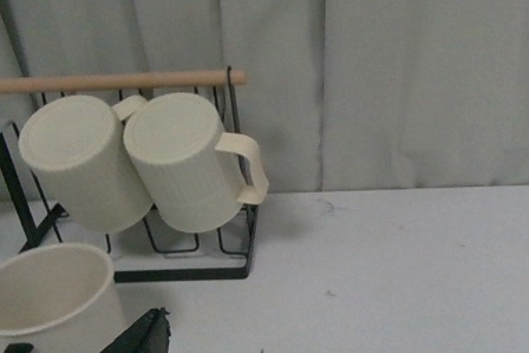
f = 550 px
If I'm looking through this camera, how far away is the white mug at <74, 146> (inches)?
Roughly 16.1 in

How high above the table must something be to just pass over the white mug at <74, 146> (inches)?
Roughly 6.7 in

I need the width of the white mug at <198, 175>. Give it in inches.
Roughly 3.3 in

